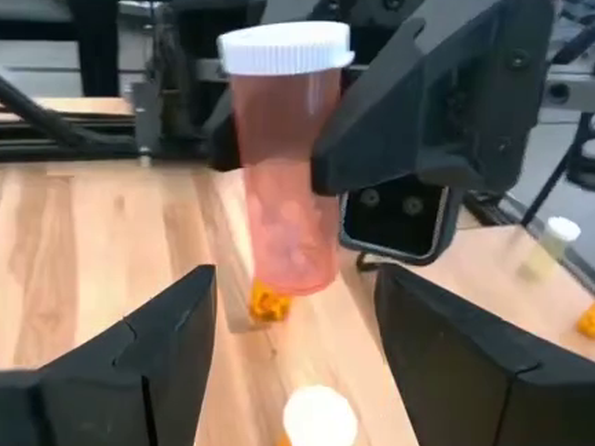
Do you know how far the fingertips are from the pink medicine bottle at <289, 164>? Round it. Around 3 centimeters to the pink medicine bottle at <289, 164>.
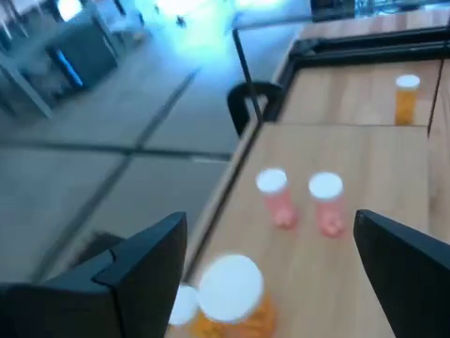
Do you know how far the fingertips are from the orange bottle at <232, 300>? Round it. Around 11 centimeters to the orange bottle at <232, 300>.
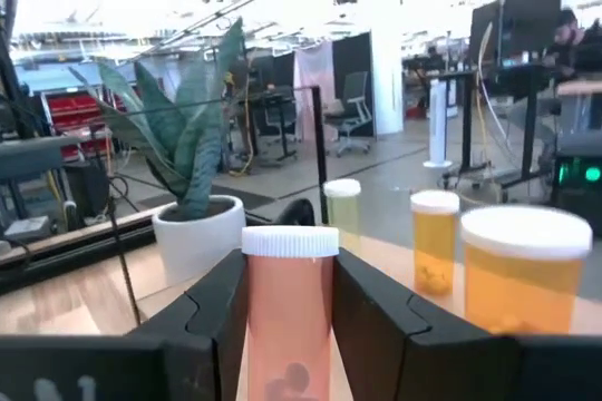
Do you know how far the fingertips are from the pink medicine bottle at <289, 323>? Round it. Around 2 centimeters to the pink medicine bottle at <289, 323>.
